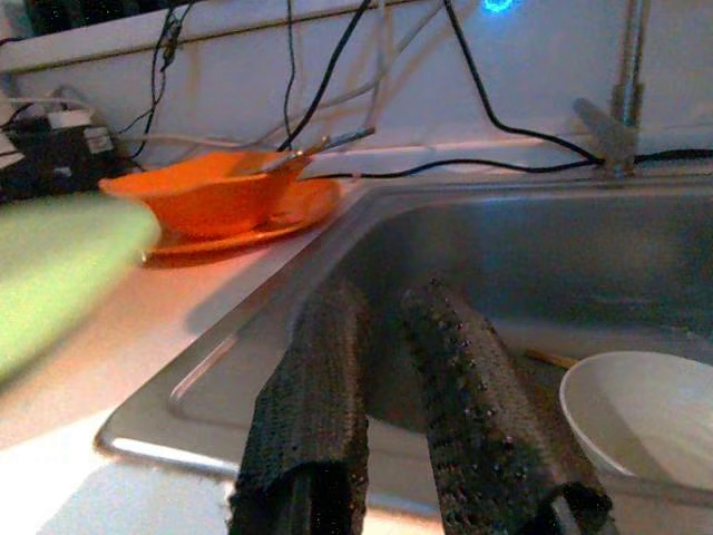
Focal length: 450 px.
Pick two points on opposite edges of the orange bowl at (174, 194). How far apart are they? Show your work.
True span ≈ 15.7 cm
Endpoints: (110, 194), (282, 194)
Span in pixels = 282 - 110 = 172 px
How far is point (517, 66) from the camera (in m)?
0.483
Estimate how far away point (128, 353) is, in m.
0.243
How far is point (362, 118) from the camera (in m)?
0.559
